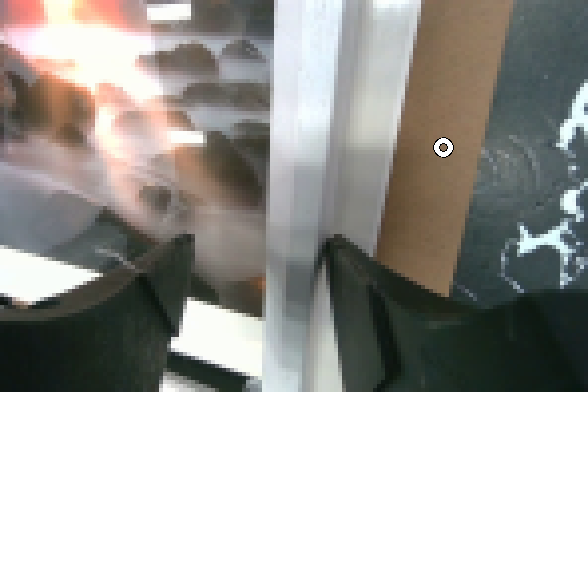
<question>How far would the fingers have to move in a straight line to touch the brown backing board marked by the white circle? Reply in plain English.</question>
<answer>Around 82 mm, I'd say.</answer>
